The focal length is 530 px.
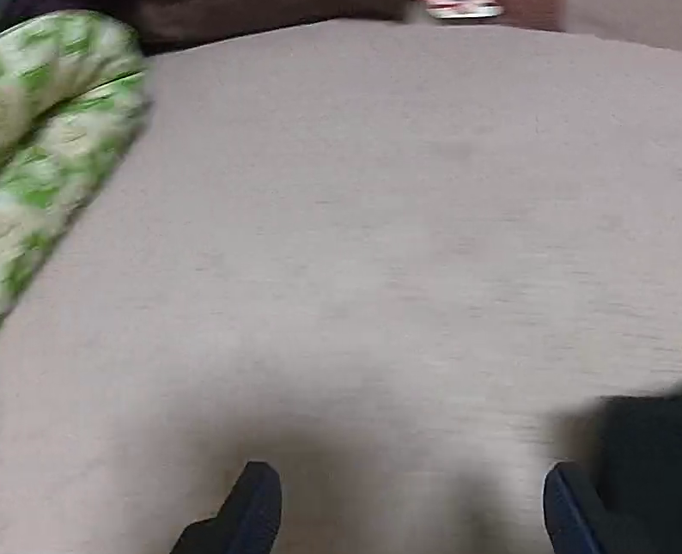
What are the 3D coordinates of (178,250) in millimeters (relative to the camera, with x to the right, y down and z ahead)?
(-86, -15, 271)

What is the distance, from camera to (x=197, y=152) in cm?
34.3

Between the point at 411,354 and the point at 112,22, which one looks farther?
the point at 112,22

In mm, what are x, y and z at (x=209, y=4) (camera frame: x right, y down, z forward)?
(-129, -256, 440)

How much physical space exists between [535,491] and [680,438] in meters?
0.051

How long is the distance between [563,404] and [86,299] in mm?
237

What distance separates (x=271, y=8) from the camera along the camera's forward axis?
1.435 feet

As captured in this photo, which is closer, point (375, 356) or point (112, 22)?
point (375, 356)

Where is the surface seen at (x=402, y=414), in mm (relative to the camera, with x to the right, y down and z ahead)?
(21, 48, 181)

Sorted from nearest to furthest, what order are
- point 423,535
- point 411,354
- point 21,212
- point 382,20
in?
point 423,535, point 411,354, point 21,212, point 382,20

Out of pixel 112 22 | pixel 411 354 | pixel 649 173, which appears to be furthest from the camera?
pixel 112 22

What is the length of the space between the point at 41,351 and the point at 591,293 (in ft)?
0.871

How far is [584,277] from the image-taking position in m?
0.210

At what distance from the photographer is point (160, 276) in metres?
0.260

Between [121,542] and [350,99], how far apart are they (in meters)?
0.300

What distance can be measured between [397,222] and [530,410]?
0.383ft

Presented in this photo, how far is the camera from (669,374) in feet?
0.553

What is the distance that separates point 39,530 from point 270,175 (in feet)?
0.724

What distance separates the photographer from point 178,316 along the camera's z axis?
0.778 feet

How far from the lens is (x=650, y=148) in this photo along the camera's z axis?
268 mm

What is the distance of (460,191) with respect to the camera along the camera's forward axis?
26.3 centimetres

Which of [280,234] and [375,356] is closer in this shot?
[375,356]

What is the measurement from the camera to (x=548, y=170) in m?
0.265
